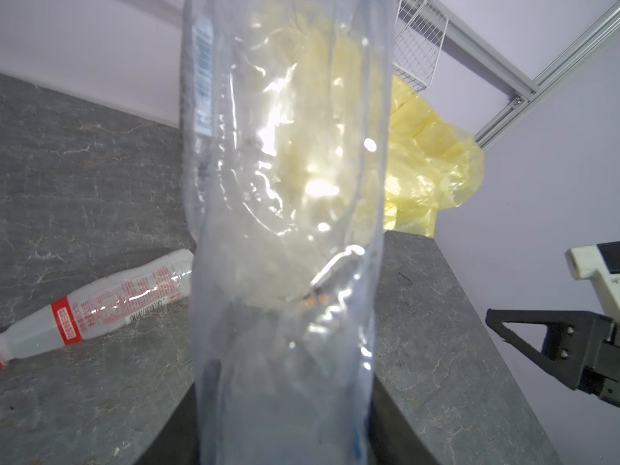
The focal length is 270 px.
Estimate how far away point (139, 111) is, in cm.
55.0
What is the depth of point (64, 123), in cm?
44.3
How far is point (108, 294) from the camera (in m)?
0.28
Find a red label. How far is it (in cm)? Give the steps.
Position in the image: (60, 307)
Edge pixels: (58, 300), (73, 343)
Span in pixels = √((73 − 58)² + (343 − 300)²) = 46 px
True span ≈ 4.3 cm
Depth = focal length × true span / span in pixels = 270 × 4.3 / 46 = 25.2 cm
